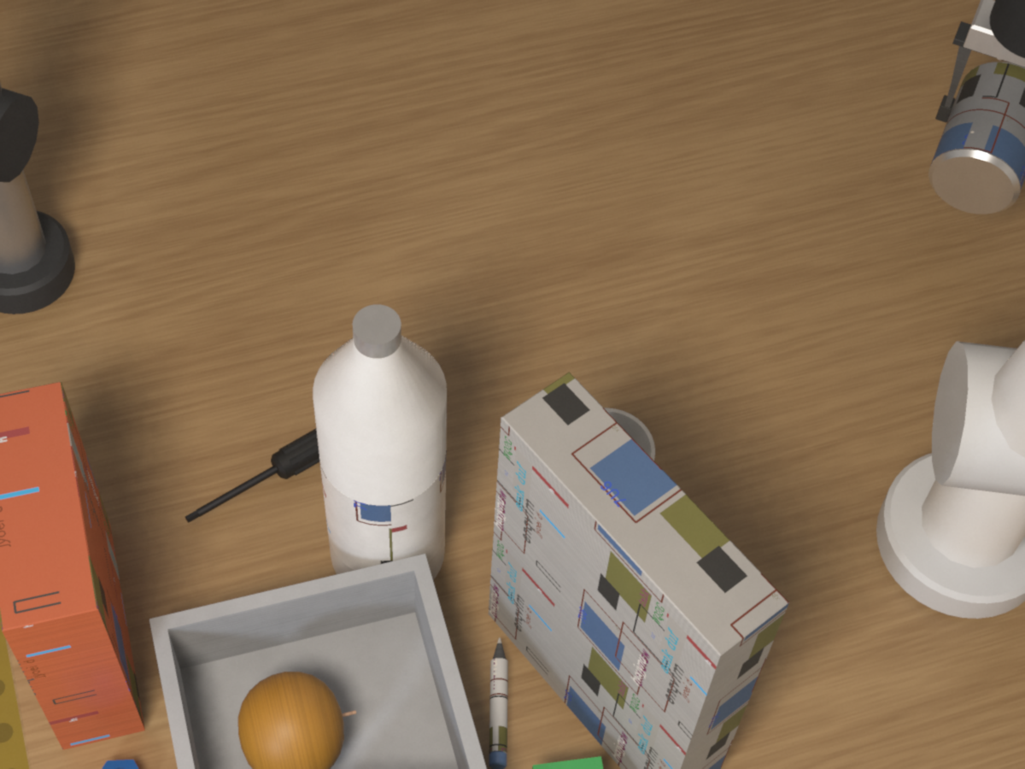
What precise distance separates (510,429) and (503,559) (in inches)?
6.89

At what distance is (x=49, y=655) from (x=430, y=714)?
11.42 inches

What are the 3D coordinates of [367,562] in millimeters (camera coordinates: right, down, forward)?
(-105, 130, 1269)

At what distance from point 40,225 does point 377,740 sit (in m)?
0.510

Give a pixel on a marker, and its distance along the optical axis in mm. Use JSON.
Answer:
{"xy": [498, 709], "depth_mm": 1266}

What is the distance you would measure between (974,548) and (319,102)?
0.700m

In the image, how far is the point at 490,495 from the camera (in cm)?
137.4

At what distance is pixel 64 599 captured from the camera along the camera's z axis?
42.73 inches

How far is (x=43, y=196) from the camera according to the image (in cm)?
151.2

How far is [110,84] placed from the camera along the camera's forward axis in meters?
1.582

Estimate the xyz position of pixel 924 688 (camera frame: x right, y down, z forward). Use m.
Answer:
(0.308, 0.227, 1.302)

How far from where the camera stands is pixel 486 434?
1.403 m

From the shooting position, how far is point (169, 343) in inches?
56.56

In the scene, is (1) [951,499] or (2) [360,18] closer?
(1) [951,499]

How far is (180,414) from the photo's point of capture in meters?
1.401

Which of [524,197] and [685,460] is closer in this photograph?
[685,460]

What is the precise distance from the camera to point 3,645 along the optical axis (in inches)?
85.47

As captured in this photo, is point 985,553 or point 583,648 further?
point 985,553
